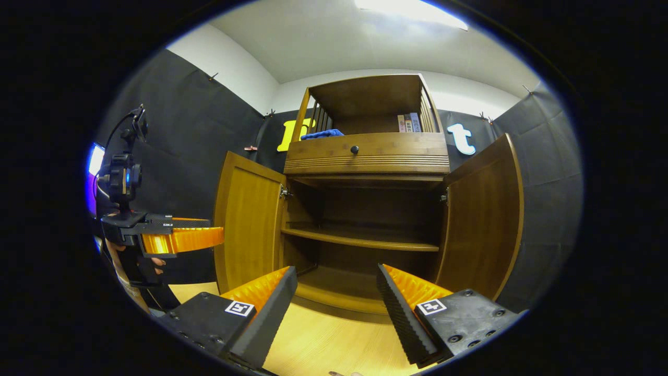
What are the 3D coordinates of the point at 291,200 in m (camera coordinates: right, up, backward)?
(-0.173, -0.038, -0.656)

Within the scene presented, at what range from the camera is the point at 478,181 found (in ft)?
0.759

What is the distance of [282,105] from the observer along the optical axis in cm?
176.8

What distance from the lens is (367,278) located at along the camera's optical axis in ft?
2.416

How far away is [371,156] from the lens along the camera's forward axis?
49.9 centimetres

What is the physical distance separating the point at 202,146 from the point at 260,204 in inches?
31.32

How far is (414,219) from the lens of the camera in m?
0.733

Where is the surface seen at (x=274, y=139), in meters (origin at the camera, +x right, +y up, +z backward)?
(-0.498, 0.484, -1.248)

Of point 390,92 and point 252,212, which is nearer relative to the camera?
point 252,212

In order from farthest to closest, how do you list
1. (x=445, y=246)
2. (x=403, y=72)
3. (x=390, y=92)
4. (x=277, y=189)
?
(x=403, y=72), (x=390, y=92), (x=277, y=189), (x=445, y=246)

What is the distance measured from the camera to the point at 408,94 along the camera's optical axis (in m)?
0.678

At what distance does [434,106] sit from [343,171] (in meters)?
0.433

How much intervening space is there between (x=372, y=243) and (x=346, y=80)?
32.92 inches

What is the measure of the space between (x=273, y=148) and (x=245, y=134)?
29.2 cm

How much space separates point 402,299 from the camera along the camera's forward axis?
0.254 ft

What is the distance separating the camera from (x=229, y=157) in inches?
14.39

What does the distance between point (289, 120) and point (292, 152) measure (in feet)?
2.757

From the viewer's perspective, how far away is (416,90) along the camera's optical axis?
0.626 meters

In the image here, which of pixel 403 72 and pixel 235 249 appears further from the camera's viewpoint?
pixel 403 72

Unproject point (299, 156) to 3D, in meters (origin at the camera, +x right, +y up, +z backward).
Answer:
(-0.132, 0.149, -0.606)

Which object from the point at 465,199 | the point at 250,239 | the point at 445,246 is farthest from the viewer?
the point at 250,239

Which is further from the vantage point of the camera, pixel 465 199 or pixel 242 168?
pixel 242 168

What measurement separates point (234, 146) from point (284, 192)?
0.833 m
